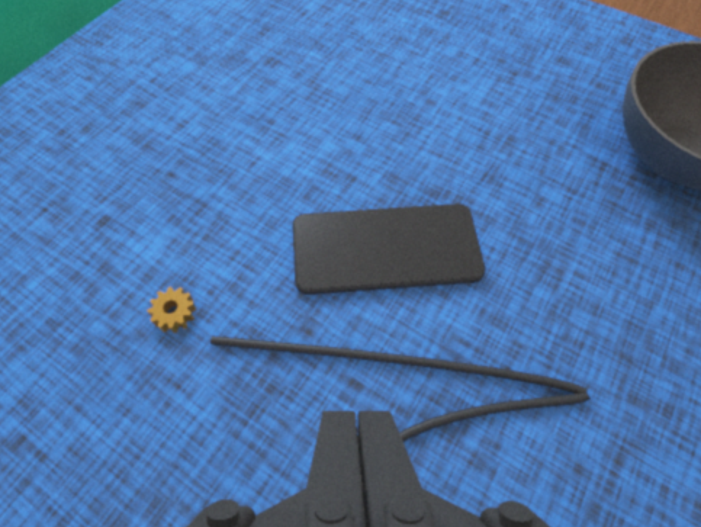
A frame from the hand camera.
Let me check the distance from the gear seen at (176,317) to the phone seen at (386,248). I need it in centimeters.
The phone seen at (386,248) lies at a distance from the gear seen at (176,317) of about 16.4 cm.

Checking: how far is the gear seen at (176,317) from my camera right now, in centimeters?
The gear seen at (176,317) appears at a camera distance of 34.8 cm.

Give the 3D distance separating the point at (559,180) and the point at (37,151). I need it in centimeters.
The point at (37,151) lies at a distance from the point at (559,180) of about 46.4 cm.

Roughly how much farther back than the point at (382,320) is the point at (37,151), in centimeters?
Along the depth axis, the point at (37,151) lies beyond the point at (382,320) by 6.7 cm.

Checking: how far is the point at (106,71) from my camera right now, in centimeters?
Relative to the camera, the point at (106,71) sits at a depth of 48.1 cm.

